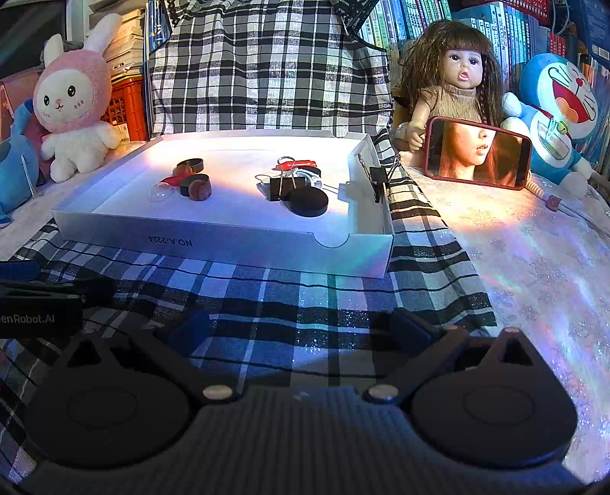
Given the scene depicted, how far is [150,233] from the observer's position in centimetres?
18.5

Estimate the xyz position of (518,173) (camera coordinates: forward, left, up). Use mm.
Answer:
(299, -300, 95)

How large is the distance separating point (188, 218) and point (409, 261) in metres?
0.18

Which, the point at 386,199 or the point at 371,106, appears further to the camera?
the point at 371,106

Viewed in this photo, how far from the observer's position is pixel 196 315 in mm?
107

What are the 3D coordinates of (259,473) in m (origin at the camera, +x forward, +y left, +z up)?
(0.034, 0.007, -0.037)

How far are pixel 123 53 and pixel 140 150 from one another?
0.792ft

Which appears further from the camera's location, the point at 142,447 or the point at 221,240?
the point at 221,240

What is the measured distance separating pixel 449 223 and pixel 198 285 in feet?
0.70

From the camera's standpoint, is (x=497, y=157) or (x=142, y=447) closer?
(x=142, y=447)

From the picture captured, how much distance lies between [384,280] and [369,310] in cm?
2.8

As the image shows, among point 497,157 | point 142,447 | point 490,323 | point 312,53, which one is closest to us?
point 142,447

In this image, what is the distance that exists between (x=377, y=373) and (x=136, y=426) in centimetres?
11.6

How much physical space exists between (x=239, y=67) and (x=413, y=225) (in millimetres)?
353

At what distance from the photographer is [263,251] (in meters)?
0.18

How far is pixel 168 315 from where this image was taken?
0.495 ft

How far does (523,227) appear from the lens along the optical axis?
0.23 metres

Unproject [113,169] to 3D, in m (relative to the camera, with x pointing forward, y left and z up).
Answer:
(0.280, 0.225, 0.088)

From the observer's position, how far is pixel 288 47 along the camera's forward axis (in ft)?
1.19

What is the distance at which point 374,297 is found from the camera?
0.17 meters

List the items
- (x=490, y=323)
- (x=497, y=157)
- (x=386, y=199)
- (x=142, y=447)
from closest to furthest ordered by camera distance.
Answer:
(x=142, y=447) → (x=490, y=323) → (x=386, y=199) → (x=497, y=157)

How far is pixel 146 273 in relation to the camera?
18.0 cm

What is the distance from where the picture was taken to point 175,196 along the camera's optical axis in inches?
10.63
